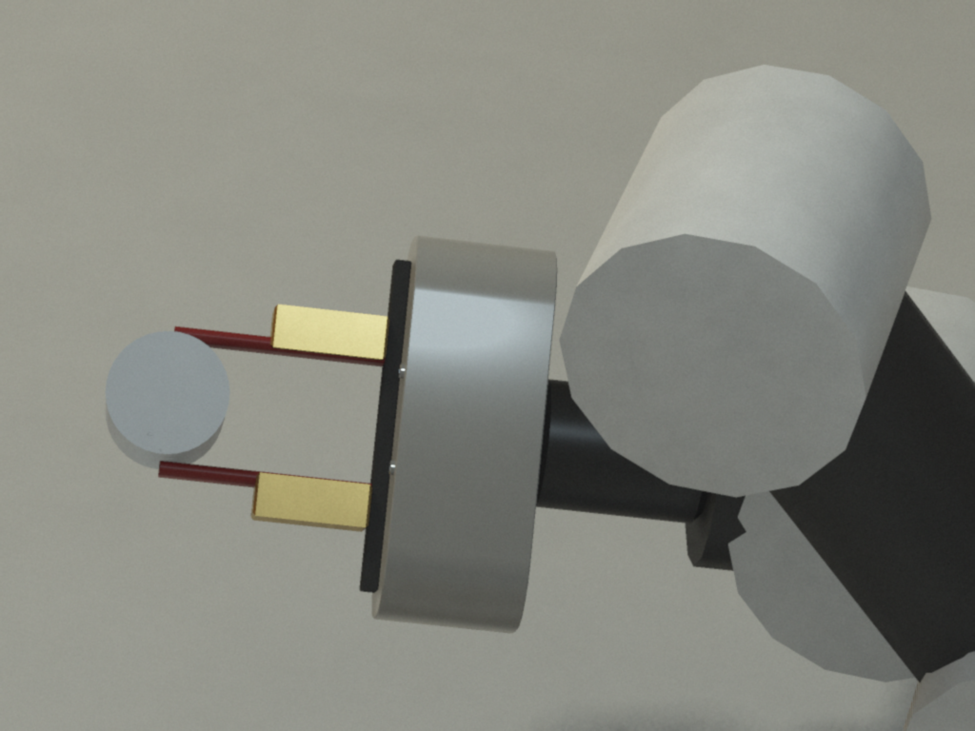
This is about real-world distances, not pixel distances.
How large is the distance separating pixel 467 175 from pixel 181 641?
0.354 meters

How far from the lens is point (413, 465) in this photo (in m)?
1.252

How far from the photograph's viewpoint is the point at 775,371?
112.6 cm

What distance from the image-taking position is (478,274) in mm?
1265

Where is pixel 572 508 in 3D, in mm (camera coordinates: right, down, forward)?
(30, 51, 1282)

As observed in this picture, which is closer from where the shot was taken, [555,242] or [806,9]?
[555,242]

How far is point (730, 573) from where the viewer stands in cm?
143.3

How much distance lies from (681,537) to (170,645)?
212mm

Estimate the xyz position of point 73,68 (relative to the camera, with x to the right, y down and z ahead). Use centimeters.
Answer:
(-20.0, -14.4, 174.7)

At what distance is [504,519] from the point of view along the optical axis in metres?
1.253

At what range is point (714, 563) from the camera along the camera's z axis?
1.282 meters

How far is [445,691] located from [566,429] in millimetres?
154

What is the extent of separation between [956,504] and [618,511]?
0.510 feet

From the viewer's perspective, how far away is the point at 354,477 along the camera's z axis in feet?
4.864

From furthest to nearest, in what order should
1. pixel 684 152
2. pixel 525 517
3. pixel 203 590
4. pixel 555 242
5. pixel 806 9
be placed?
pixel 806 9, pixel 555 242, pixel 203 590, pixel 525 517, pixel 684 152

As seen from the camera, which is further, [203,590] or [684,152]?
[203,590]

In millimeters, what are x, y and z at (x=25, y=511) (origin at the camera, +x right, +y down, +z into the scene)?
(-187, 59, 1462)

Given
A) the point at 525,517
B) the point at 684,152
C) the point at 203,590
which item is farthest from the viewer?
the point at 203,590

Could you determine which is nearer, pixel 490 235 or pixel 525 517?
pixel 525 517

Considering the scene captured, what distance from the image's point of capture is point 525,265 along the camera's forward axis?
4.167ft

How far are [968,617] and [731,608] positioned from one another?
24.4 cm

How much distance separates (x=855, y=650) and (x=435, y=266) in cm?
20.1

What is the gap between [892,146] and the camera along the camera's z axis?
3.871 ft
